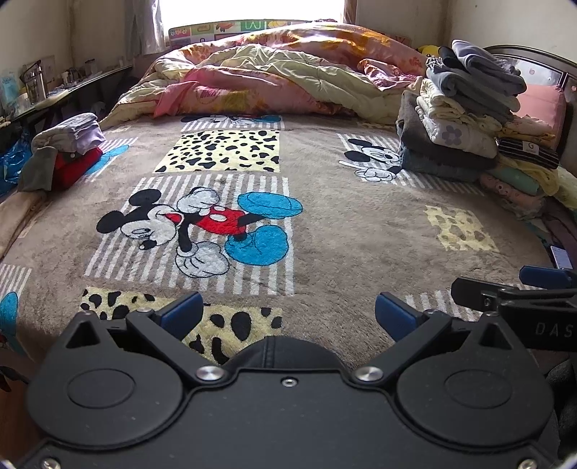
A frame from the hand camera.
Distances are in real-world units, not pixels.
est. distance the spot at pixel (318, 170) to the spot at pixel (244, 30) ... 148.7 centimetres
distance from camera to the spot at pixel (161, 251) ... 38.4 centimetres
depth of the brown cartoon-mouse blanket at (343, 231) ... 44.0 centimetres
